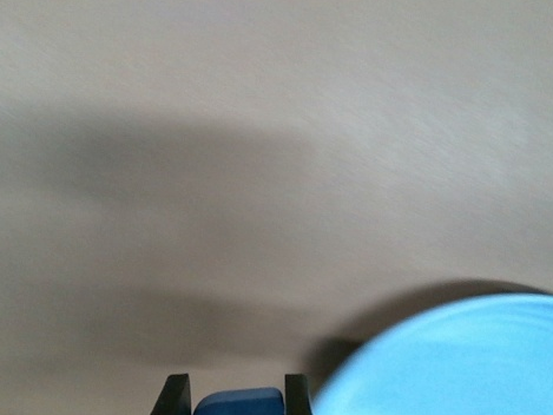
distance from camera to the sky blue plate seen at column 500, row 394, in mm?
216 mm
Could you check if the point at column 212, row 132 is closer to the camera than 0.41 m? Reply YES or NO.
YES
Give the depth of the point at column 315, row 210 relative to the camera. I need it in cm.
20.9 cm
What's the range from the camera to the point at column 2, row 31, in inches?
7.9 in
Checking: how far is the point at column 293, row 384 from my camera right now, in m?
0.146 m
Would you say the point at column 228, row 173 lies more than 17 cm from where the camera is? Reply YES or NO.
YES
